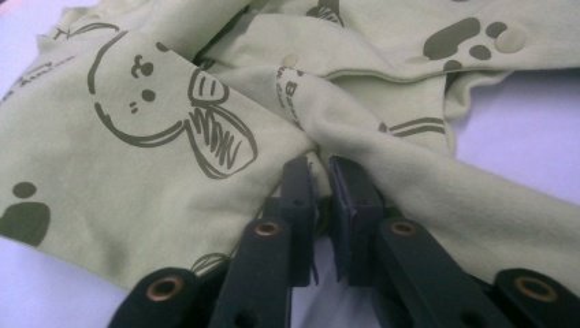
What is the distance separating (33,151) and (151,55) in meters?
0.058

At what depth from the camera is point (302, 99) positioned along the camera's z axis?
0.101 meters

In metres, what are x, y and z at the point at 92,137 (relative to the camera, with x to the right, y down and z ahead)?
(-0.080, -0.011, 0.119)

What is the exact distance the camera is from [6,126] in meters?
0.115

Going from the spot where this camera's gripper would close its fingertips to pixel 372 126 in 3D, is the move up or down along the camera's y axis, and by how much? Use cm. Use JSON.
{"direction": "up", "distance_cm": 1.9}

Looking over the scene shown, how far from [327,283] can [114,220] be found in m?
0.084

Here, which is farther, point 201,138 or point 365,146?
point 201,138

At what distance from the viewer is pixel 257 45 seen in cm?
15.1

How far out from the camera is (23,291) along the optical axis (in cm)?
11.9

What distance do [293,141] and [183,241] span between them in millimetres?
59

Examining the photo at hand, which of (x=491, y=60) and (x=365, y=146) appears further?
(x=491, y=60)

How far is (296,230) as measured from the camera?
0.076 metres

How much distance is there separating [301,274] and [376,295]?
0.019 m

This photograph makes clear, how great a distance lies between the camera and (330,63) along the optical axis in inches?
5.23

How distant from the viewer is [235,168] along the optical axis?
0.122 meters

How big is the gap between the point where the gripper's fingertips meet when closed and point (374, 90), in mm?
48

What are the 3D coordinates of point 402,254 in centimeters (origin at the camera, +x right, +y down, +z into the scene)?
(2.3, 1.9, 6.1)

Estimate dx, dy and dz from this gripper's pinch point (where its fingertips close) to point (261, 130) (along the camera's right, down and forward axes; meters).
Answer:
(-0.021, -0.021, 0.010)

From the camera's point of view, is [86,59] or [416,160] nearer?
[416,160]

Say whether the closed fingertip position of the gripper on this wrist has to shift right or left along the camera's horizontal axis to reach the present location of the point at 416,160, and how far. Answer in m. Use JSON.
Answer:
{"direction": "right", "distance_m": 0.025}

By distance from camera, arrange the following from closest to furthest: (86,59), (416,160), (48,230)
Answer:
(416,160), (48,230), (86,59)

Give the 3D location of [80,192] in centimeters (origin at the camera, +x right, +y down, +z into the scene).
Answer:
(-8.0, 1.1, 11.2)

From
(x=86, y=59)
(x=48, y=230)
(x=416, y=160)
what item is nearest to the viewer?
(x=416, y=160)

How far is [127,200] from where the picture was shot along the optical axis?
11.8 cm

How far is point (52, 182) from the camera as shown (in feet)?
0.361

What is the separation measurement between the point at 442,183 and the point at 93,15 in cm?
24.2

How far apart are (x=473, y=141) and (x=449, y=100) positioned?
0.75 inches
